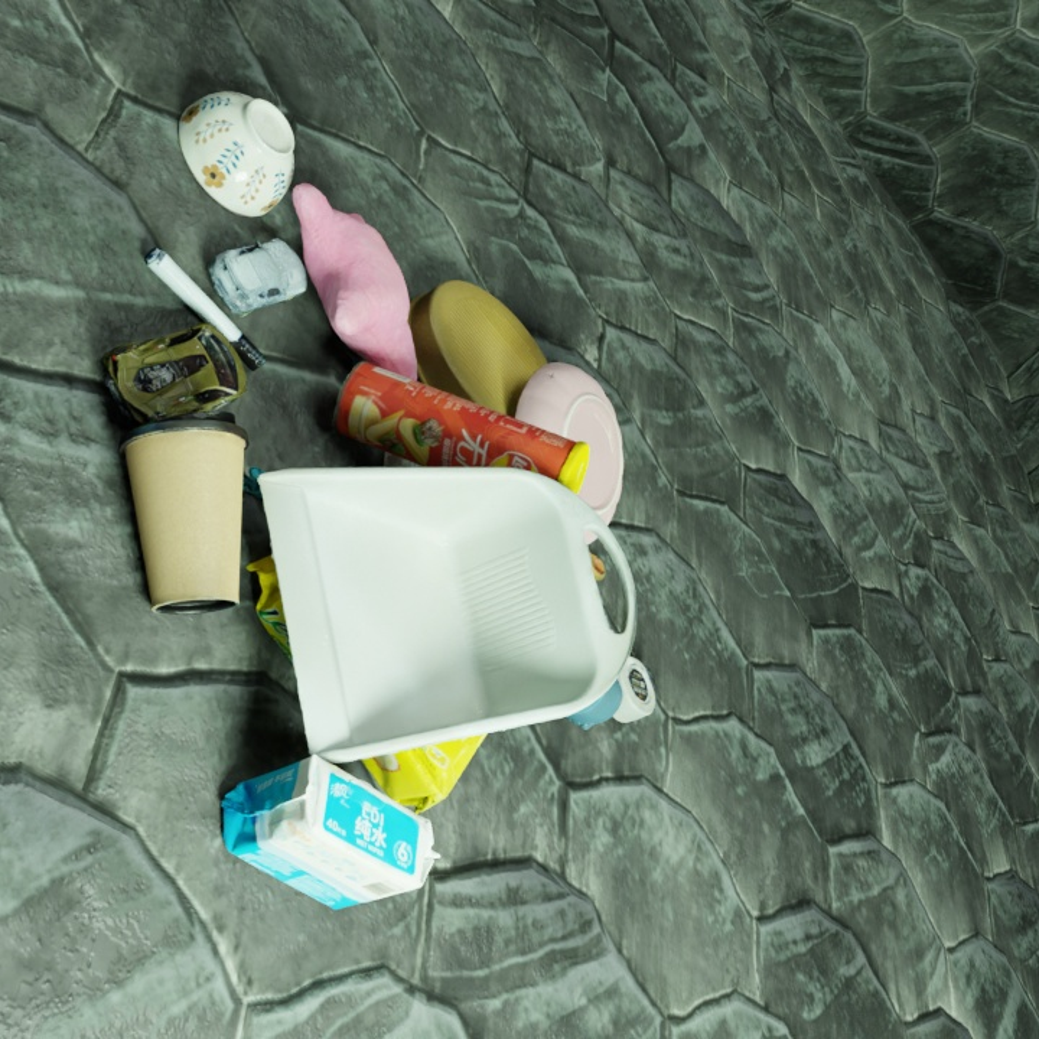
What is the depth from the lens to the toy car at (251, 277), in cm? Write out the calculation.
Edges: (215, 290), (302, 260)
Actual span across the view ≈ 8.0 cm
Span in pixels = √((302 - 215)² + (290 - 260)²) = 92 px
Focal length ≈ 1320 px
Depth = focal length × actual span / span in pixels = 1320 × 8.0 / 92 = 114.8 cm
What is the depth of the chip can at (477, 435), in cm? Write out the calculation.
Edges: (339, 394), (581, 484)
Actual span across the view ≈ 22.2 cm
Span in pixels = √((581 - 339)² + (484 - 394)²) = 258 px
Depth = focal length × actual span / span in pixels = 1320 × 22.2 / 258 = 113.6 cm
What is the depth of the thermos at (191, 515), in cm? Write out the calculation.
Edges: (182, 418), (193, 610)
Actual span across the view ≈ 13.7 cm
Span in pixels = √((193 - 182)² + (610 - 418)²) = 192 px
Depth = focal length × actual span / span in pixels = 1320 × 13.7 / 192 = 94.2 cm
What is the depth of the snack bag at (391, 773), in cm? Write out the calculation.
Edges: (246, 568), (470, 761)
Actual span across the view ≈ 23.6 cm
Span in pixels = √((470 - 246)² + (761 - 568)²) = 296 px
Depth = focal length × actual span / span in pixels = 1320 × 23.6 / 296 = 105.2 cm
